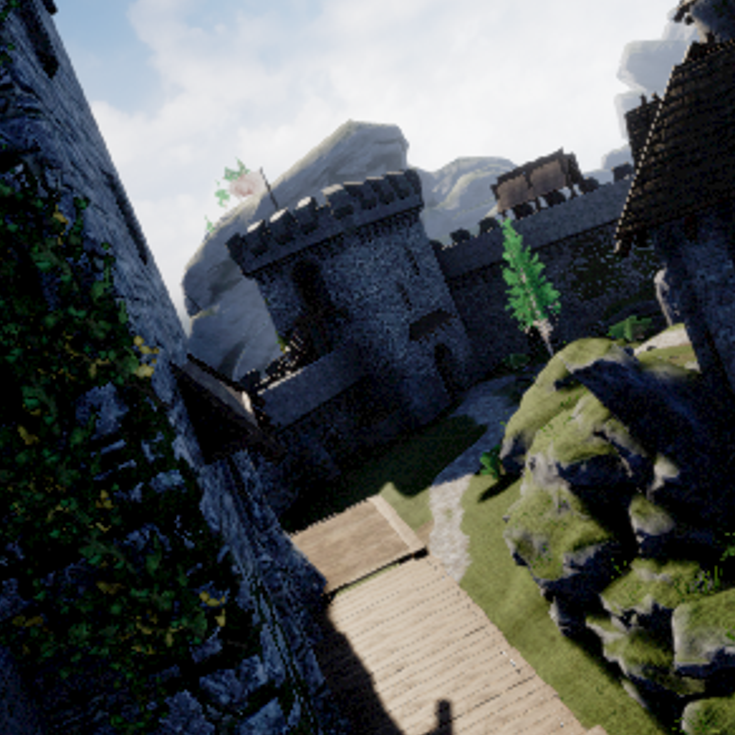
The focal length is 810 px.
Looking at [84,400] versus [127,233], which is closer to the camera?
[84,400]

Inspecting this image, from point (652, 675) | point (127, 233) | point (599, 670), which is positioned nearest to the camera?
point (127, 233)

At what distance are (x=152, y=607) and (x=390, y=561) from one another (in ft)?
30.6

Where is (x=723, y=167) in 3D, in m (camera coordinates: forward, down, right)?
(17.30, -4.45, 7.87)

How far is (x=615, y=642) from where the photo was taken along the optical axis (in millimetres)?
18580

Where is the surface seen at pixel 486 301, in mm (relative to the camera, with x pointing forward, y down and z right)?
(67041, -5727, 10020)

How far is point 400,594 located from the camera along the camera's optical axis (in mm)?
15785

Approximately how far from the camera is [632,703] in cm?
1850

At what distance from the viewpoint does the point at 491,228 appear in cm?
6871

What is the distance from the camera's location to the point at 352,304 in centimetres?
5687

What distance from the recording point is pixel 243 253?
197 feet

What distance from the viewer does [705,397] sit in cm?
1953

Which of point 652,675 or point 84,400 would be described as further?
point 652,675

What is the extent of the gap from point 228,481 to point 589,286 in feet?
178

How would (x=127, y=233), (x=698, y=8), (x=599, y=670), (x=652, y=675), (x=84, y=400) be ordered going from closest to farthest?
(x=84, y=400) → (x=127, y=233) → (x=652, y=675) → (x=599, y=670) → (x=698, y=8)

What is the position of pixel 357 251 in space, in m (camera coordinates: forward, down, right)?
(55.33, -8.21, -0.62)

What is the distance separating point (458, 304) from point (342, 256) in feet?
52.2

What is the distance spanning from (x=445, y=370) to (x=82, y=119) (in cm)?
5027

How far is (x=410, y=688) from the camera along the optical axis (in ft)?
40.8

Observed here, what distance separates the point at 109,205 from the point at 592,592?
14516mm

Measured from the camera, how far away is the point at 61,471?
313 inches

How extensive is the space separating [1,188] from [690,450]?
1633 cm
